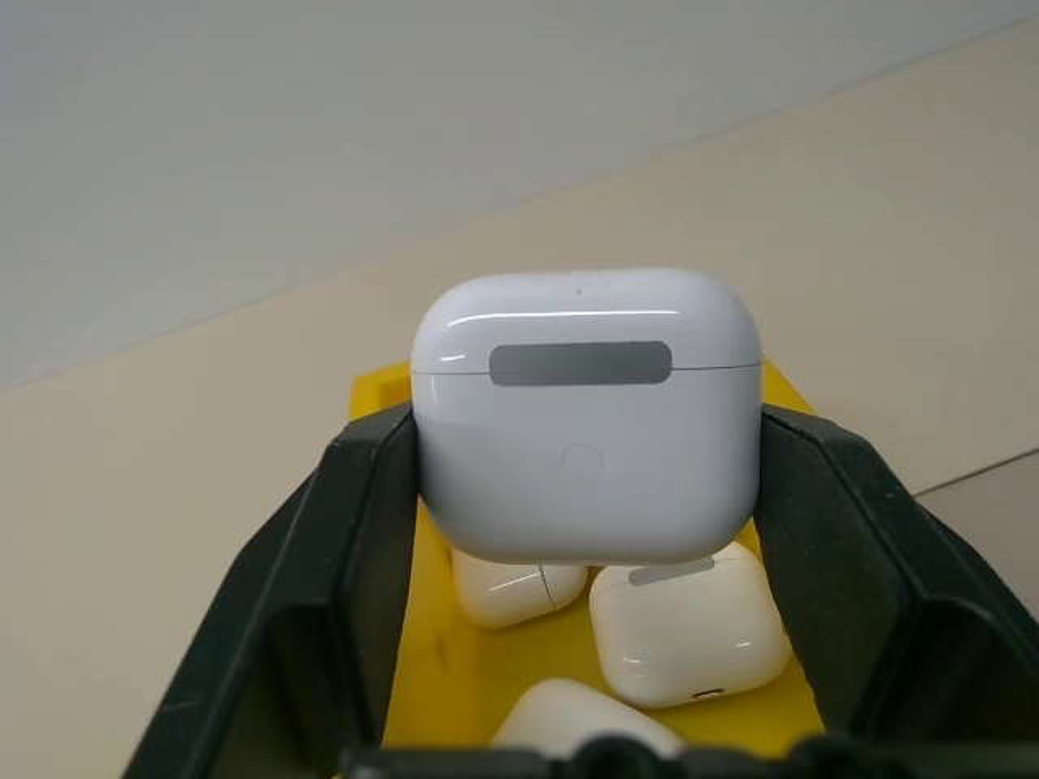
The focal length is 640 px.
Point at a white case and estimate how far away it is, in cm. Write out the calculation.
Position in the image: (590, 401)
Edge pixels: (416, 416), (758, 416)
Size in pixels = 758 - 416 = 342 px
Physical size ~ 4.7 cm
Depth = focal length * physical size / size in pixels = 640 * 4.7 / 342 = 8.8 cm
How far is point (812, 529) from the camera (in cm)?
7.4
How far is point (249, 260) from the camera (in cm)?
49.9
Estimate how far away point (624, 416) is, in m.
0.09
